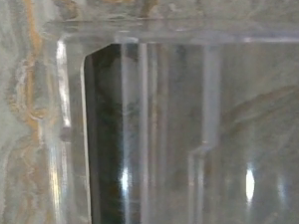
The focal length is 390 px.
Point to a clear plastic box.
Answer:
(290,41)

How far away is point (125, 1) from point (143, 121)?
0.139ft

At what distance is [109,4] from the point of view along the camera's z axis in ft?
0.43

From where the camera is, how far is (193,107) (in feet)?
0.46

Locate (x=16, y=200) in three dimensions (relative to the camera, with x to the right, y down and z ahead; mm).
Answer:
(-53, 35, 150)

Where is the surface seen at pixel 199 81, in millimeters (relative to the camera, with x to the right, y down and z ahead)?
(17, -11, 138)

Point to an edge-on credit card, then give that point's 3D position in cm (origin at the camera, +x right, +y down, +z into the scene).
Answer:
(106, 160), at (-1.6, 1.8, 14.0)

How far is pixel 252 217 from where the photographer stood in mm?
151

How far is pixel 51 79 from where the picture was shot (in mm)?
138

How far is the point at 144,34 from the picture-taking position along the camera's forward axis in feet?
0.44

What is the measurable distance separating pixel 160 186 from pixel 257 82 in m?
0.05

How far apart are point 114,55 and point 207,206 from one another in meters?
0.07

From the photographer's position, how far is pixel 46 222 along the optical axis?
15.2 cm

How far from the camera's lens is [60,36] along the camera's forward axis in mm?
134

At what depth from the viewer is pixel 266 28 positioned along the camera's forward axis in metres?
0.13

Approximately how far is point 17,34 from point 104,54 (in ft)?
0.11
